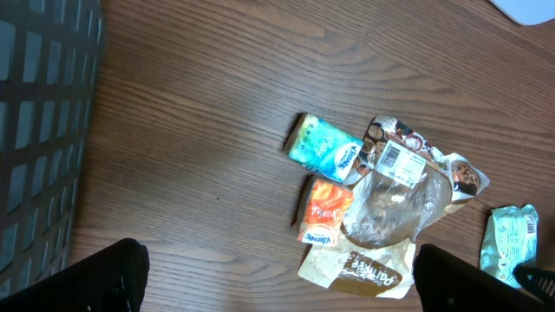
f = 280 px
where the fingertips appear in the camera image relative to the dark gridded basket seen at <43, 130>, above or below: below
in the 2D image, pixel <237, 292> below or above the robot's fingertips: below
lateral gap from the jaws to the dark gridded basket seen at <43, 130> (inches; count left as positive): 5.9
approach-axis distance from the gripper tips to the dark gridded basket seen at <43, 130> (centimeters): 9.6
